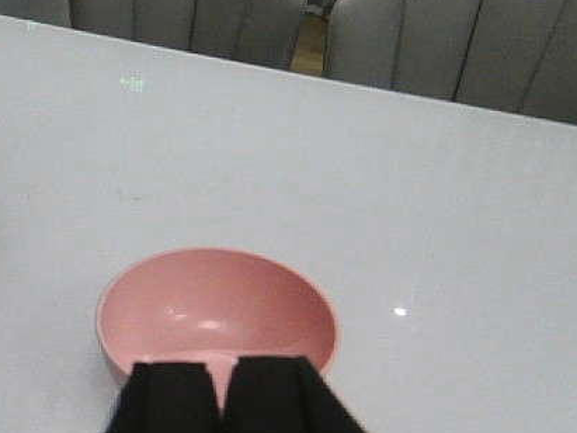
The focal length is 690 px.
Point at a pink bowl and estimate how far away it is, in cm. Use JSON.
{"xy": [201, 305], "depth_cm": 45.3}
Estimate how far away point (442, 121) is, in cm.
80.7
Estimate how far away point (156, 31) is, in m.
1.411
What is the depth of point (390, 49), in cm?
124.0
